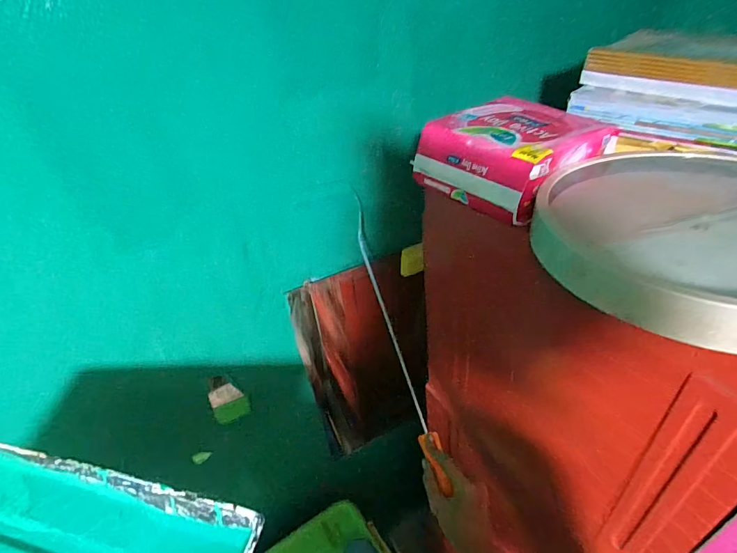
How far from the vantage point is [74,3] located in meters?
0.493

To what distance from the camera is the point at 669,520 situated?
0.434 metres

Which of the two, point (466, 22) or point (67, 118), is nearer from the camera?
point (67, 118)

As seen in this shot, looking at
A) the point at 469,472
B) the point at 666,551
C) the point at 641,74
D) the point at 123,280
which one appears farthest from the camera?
the point at 469,472

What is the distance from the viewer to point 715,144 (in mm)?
465

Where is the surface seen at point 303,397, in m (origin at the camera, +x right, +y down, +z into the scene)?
(-0.183, 0.340, 1.130)

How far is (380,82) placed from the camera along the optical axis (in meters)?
0.709

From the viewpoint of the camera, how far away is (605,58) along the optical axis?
21.79 inches

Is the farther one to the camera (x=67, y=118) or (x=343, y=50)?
(x=343, y=50)

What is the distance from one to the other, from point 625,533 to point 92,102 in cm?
91.1

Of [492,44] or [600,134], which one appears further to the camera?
[492,44]

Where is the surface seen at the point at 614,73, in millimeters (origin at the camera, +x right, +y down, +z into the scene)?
(333, -274, 543)

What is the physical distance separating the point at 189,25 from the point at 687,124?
26.44 inches

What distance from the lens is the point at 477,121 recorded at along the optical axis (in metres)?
0.521

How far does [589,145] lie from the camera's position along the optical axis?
479 millimetres

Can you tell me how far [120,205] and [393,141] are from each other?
490mm

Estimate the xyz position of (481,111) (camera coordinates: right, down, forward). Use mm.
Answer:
(155, -225, 549)

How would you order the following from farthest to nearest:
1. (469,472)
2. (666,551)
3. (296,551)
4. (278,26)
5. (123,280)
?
(296,551) → (469,472) → (123,280) → (278,26) → (666,551)

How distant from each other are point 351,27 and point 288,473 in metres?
1.120

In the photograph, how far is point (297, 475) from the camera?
1174 mm

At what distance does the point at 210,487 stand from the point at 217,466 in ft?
0.161

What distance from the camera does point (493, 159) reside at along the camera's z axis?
1.497 feet

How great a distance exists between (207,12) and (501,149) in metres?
0.471
